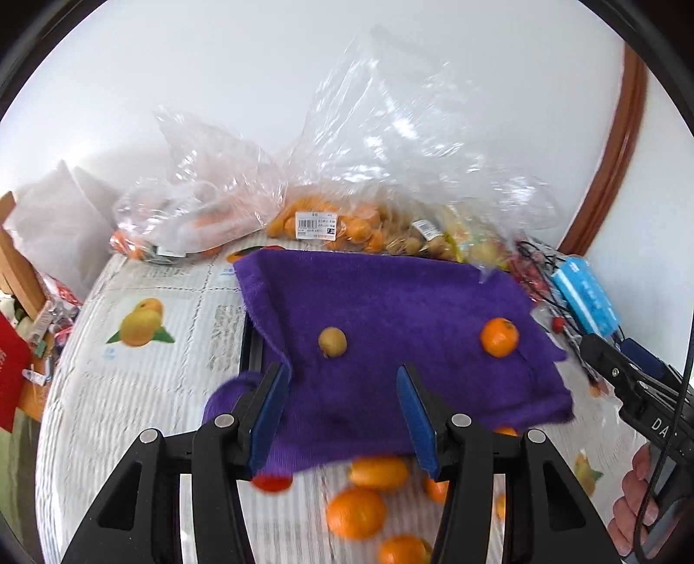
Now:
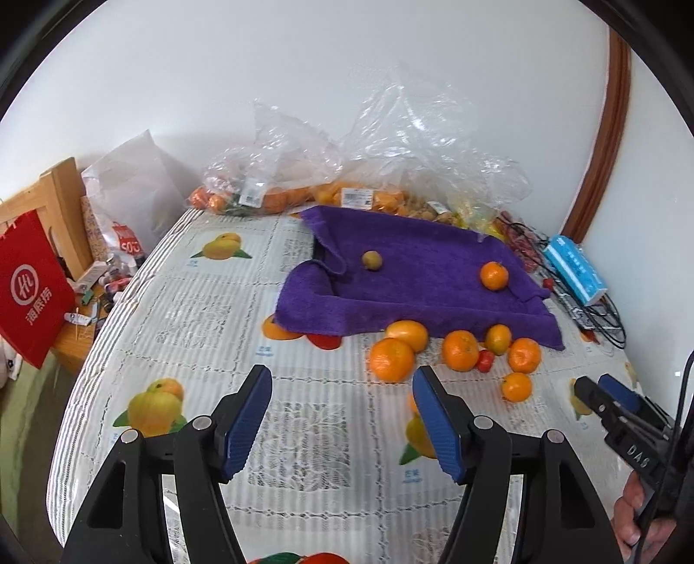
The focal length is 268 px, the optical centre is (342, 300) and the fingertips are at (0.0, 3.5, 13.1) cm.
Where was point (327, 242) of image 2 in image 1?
[266, 325]
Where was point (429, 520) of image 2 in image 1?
out of view
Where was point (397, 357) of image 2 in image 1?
[363, 520]
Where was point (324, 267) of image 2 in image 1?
[256, 381]
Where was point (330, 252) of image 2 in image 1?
[269, 346]
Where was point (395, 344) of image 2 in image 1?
[360, 506]
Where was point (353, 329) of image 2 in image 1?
[307, 460]
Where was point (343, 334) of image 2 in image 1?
[295, 470]
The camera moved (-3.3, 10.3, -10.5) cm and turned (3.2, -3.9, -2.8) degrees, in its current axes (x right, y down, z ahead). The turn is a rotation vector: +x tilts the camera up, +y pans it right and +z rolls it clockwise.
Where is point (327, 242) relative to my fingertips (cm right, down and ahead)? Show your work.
In image 1: (266, 325)
Lens distortion: small
Corrected for the turn = (266, 325) rotated by (-3.2, 3.9, 2.8) degrees = (283, 336)
Parallax in y = 336 - 242 = 94 px
Pixels from centre = 336 - 300 = 36 px
Depth = (focal length · move down - pixels from centre · move ahead) / parallax = (268 · 10.3 - 36 · (-10.5)) / 94 = (2760.4 - (-378)) / 94 = 3138.4 / 94 = 33.4 cm
Right of the camera ≈ -1.8 cm
Down from the camera ≈ -7.4 cm
Offset = (right, down, depth) - fingertips = (-1.8, -7.4, 33.4) - (0.0, 3.5, 13.1) = (-1.8, -10.9, 20.3) cm
Is that point where the fingertips would close? no
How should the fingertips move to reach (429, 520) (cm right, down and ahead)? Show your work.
In image 1: out of view, so can't triangulate
Depth by eye ≈ 14.5 cm
Right of the camera ≈ 6.7 cm
Down from the camera ≈ 16.8 cm
Offset = (right, down, depth) - fingertips = (6.7, 16.8, 14.5) - (0.0, 3.5, 13.1) = (6.7, 13.3, 1.4) cm
Is that point where the fingertips would close? no
